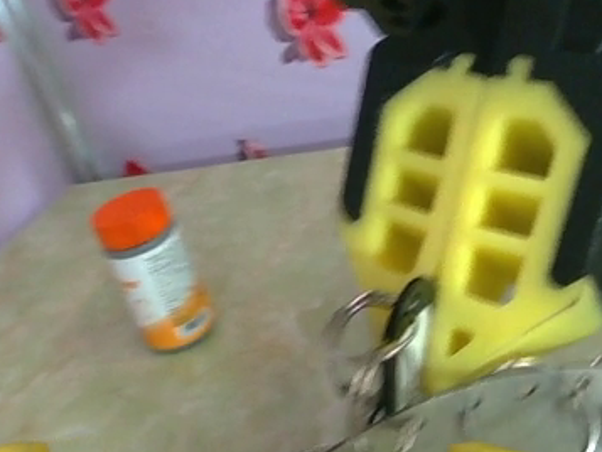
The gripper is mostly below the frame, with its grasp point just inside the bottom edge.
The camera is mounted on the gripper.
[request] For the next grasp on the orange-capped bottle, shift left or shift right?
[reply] Left
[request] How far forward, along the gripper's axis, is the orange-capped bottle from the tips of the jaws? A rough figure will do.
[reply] About 30cm
